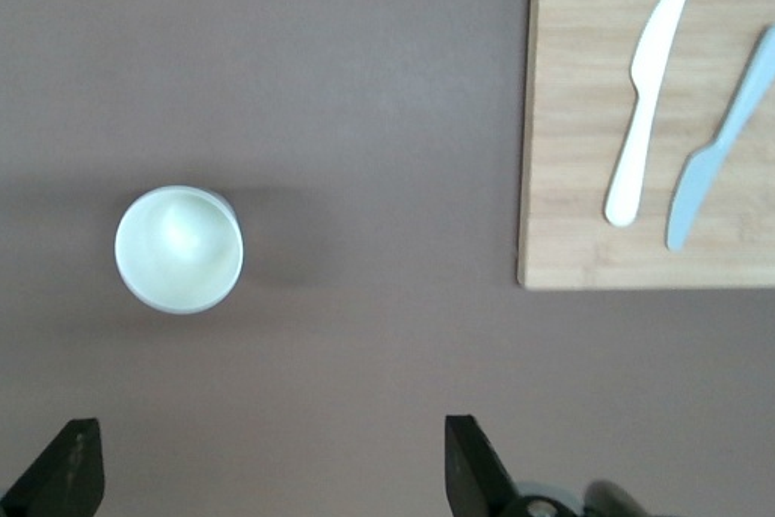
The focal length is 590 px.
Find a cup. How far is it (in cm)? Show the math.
Position in the image: (180, 247)
Opposite edges: (115, 250), (243, 250)
Size in the image = 243 - 115 = 128 px
Actual size ≈ 7.7 cm
Distance from the camera = focal length · actual size / size in the image = 590 · 7.7 / 128 = 35.5 cm
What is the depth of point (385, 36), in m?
0.41
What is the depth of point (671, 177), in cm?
42.2
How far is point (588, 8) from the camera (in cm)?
40.2
